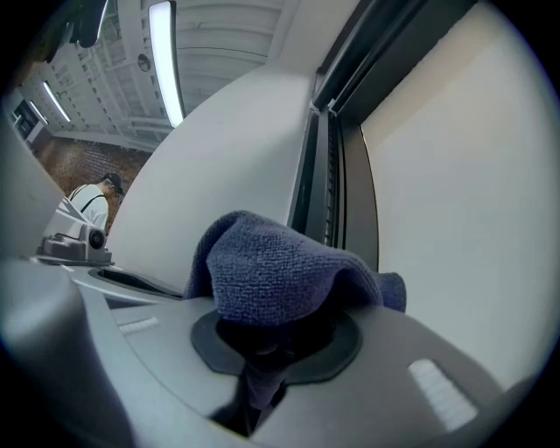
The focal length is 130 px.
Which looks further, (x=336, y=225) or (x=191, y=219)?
(x=191, y=219)

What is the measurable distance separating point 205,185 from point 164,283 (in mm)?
157

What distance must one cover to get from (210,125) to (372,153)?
0.314 m

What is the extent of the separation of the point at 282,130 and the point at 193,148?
0.194 metres

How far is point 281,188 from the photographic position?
0.721 ft

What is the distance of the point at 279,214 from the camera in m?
0.204

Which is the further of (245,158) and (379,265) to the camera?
(245,158)

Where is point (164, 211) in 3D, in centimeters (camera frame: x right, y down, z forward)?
(-16.9, -1.5, 15.7)

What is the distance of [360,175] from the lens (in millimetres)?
168

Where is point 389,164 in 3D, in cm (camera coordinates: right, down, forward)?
(15.1, -7.8, 14.4)

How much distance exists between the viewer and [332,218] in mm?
142

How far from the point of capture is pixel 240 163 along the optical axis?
215 millimetres

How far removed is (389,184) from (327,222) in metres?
0.104

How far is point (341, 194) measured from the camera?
0.151 meters

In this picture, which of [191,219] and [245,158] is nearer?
[191,219]

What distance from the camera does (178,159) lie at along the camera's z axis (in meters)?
0.184

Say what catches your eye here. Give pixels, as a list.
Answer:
- cloth (271,271)

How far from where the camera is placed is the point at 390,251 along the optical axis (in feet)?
0.393
